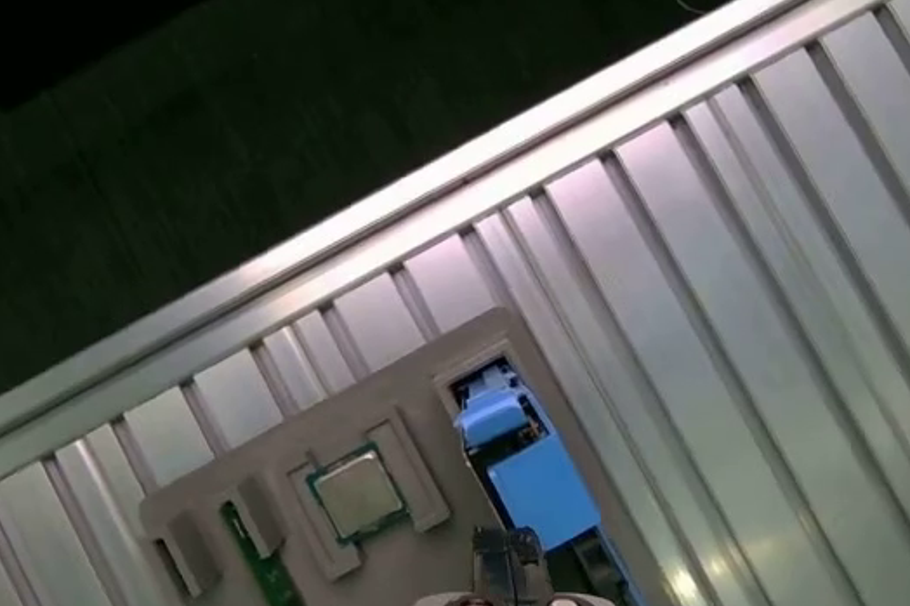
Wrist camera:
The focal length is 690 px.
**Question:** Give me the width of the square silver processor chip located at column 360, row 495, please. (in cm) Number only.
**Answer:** 3.3

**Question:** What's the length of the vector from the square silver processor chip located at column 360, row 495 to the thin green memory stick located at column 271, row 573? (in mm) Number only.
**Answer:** 53

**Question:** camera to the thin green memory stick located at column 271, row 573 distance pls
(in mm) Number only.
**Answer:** 312

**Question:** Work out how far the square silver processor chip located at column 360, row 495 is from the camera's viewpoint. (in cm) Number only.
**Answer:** 31.7

